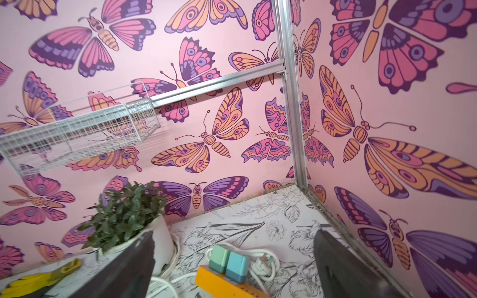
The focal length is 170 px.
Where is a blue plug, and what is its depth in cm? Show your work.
Location: (236, 267)
Edge pixels: (227, 265), (248, 270)
Span in pixels = sqrt((248 - 227)^2 + (270 - 265)^2) = 22 px
Physical span ≈ 4.6 cm
Distance from the camera = focal length * physical span / span in pixels = 170 * 4.6 / 22 = 35.5 cm
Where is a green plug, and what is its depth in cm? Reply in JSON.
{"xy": [218, 258], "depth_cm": 38.9}
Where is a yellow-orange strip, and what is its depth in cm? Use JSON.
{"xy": [219, 282], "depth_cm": 34.0}
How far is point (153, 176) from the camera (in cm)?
59.9
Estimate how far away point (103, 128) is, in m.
0.52
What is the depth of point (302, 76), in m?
0.50
